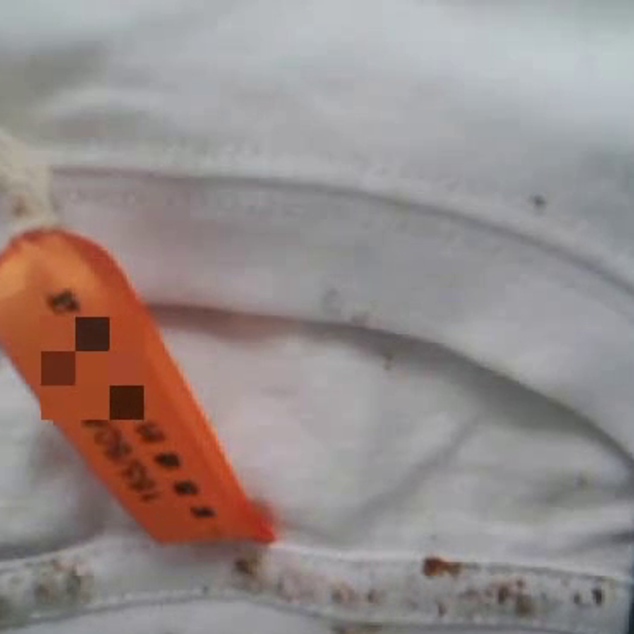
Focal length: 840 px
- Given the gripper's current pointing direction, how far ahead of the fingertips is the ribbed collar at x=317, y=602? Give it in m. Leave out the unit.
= 0.006
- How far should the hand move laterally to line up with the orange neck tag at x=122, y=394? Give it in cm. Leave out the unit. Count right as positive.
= -2.3
